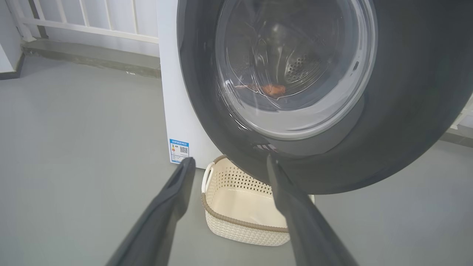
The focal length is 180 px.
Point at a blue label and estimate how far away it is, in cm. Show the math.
Pixel: (179, 149)
Edges: (170, 151), (189, 151)
Apparent span = 189 - 170 = 19 px
Actual span ≈ 6.6 cm
Distance = focal length * actual span / apparent span = 180 * 6.6 / 19 = 62.5 cm
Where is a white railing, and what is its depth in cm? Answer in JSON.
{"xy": [94, 30], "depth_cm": 113.6}
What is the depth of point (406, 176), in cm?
80.4
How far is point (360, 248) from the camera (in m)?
0.506
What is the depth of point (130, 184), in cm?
55.9
